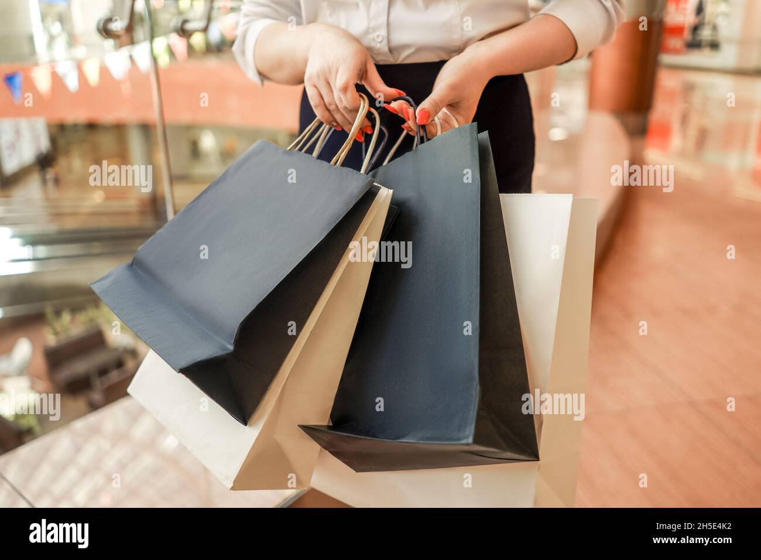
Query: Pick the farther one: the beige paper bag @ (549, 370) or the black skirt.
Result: The black skirt is the more distant one.
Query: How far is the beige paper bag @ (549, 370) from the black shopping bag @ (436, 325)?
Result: It comes to 5.0in.
